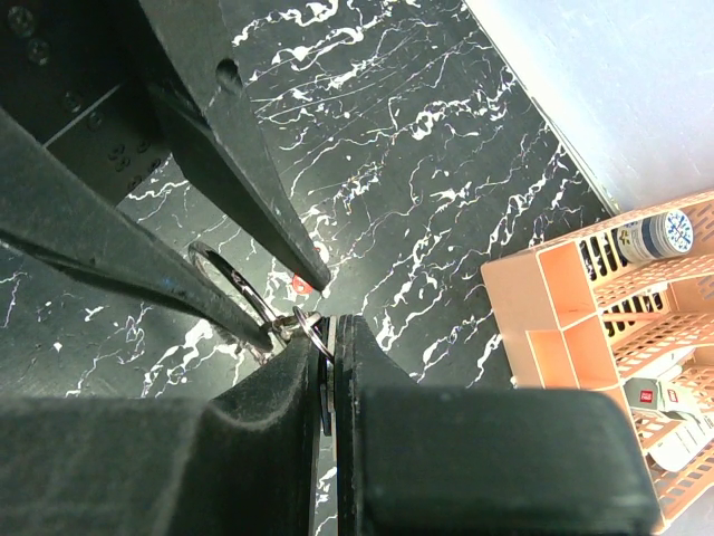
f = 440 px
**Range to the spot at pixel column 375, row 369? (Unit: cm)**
9.2

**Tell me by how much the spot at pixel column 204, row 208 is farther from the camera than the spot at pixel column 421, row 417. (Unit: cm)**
36.5

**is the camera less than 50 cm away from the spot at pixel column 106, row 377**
yes

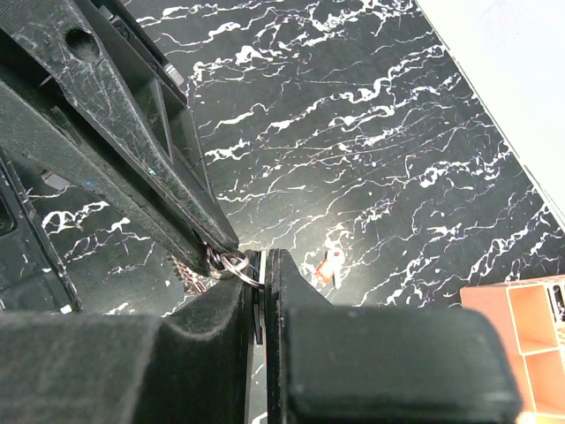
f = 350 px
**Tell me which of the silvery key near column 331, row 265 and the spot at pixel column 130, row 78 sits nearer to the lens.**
spot at pixel column 130, row 78

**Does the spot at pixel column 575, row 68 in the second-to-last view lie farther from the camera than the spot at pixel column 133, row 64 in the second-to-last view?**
yes

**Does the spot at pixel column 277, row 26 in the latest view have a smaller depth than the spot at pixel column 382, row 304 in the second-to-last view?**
no

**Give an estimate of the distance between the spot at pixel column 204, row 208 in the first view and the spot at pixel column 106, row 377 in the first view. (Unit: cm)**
16.4

